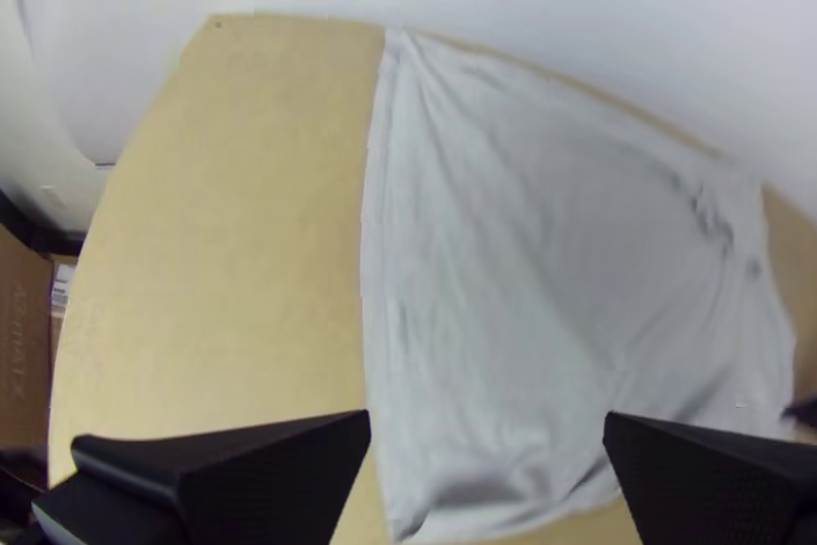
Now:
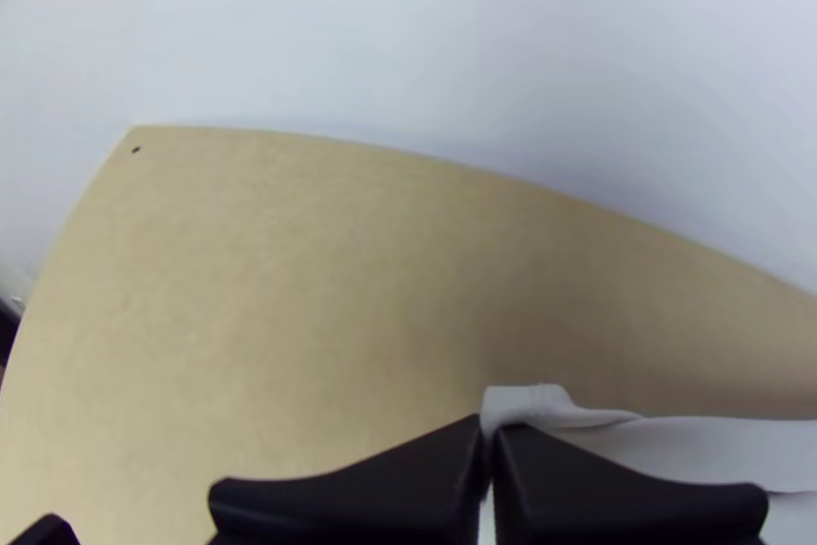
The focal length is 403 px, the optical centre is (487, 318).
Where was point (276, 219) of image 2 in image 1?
[305, 51]
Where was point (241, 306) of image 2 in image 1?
[288, 81]
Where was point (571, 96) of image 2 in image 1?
out of view
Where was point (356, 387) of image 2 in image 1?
[338, 107]
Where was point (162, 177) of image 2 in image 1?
[241, 37]
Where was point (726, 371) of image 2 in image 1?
[556, 136]
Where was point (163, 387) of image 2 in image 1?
[247, 110]
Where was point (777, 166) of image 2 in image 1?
[606, 27]
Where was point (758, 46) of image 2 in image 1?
out of view
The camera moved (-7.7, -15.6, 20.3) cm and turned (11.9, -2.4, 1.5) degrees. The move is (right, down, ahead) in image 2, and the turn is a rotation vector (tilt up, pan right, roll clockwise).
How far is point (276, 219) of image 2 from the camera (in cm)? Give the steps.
Same point in image 1: (305, 51)
Lens distortion: too large to triangulate
Depth by eye ≈ 18.6 cm
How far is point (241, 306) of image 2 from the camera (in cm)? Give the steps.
Same point in image 1: (288, 81)
Lens distortion: too large to triangulate
Depth by eye ≈ 16.0 cm
